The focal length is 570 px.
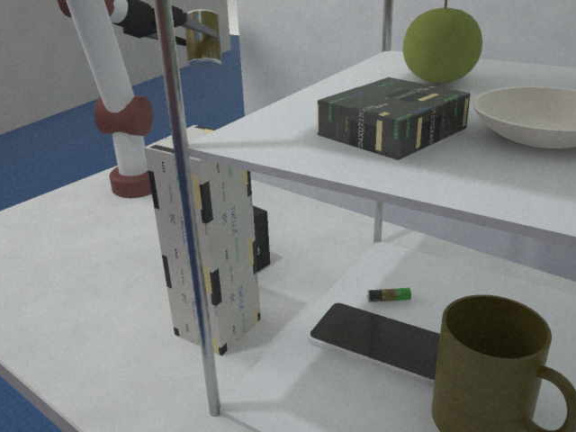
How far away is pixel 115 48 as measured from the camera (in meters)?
0.84

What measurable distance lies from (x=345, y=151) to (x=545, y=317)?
384 mm

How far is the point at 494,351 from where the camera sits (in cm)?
52.4

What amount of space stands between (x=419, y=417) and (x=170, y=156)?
1.083ft

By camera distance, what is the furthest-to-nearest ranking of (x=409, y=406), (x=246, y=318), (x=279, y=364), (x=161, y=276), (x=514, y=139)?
(x=161, y=276)
(x=246, y=318)
(x=279, y=364)
(x=409, y=406)
(x=514, y=139)

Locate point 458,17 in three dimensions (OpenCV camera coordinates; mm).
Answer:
(150, -175, 499)

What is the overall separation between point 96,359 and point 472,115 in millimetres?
452

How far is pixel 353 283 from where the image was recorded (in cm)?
70.7

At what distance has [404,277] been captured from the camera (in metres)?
0.71

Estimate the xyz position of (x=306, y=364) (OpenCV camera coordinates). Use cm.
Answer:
(1.9, 15.3, 58.1)

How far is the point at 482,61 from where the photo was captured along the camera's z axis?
608 mm

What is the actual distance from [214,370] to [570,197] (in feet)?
1.08

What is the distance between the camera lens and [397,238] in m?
0.81

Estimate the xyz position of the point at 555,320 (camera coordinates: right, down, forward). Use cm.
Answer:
(29.8, 11.7, 63.0)

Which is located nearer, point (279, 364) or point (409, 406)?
point (409, 406)

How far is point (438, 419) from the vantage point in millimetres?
500

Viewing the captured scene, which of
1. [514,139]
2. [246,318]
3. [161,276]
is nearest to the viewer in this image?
[514,139]

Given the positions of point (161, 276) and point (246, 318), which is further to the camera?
point (161, 276)

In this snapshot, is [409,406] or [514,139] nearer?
[514,139]

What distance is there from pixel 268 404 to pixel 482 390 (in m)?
0.20

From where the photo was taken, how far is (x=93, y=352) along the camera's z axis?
61.8 cm

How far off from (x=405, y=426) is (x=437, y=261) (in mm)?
284

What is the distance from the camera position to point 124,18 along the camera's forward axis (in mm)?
1013
